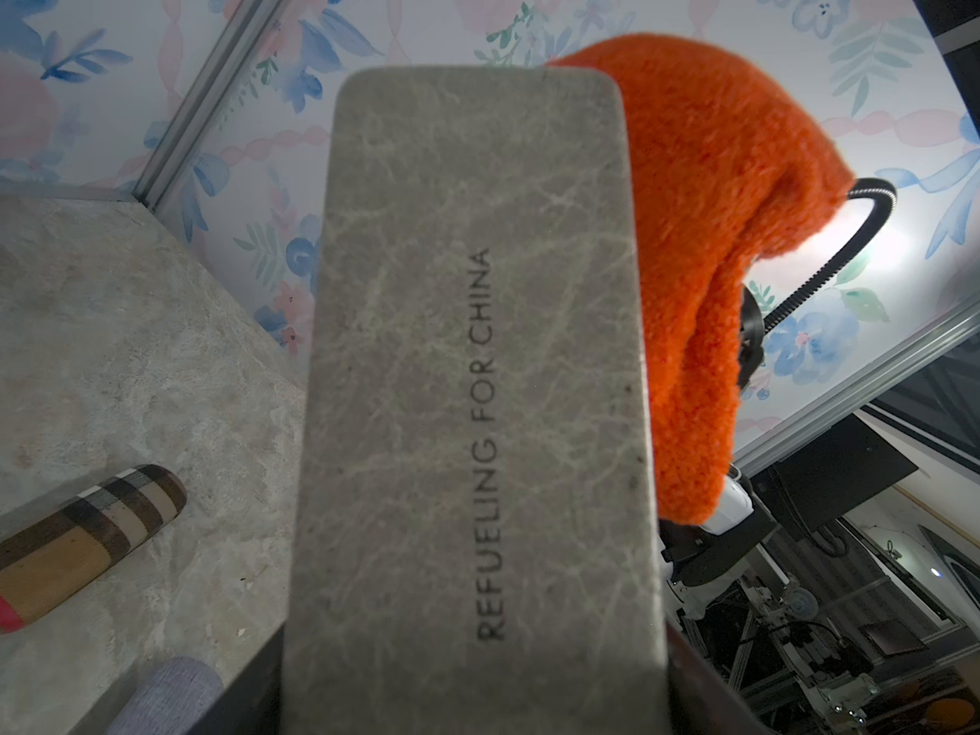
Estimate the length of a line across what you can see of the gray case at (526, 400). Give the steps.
Actual size ≈ 6.1 cm
Endpoints: (307, 400), (647, 400)
Apparent size = 647 − 307 = 340 px
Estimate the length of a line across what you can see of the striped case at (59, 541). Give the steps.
Actual size ≈ 6.0 cm
Endpoints: (44, 517), (86, 586)
Apparent size = √((86 − 44)² + (586 − 517)²) = 81 px
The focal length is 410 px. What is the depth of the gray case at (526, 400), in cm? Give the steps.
Distance from the camera = focal length × actual size / apparent size = 410 × 6.1 / 340 = 7.4 cm
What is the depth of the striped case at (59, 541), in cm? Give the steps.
Distance from the camera = focal length × actual size / apparent size = 410 × 6.0 / 81 = 30.4 cm
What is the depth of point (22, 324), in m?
0.423
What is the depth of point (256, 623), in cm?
41.7
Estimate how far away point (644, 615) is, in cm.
6.8
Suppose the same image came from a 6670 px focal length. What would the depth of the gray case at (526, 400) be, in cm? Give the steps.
Distance from the camera = focal length × actual size / apparent size = 6670 × 6.1 / 340 = 119.7 cm
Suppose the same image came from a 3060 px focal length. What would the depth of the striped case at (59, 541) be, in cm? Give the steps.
Distance from the camera = focal length × actual size / apparent size = 3060 × 6.0 / 81 = 226.7 cm
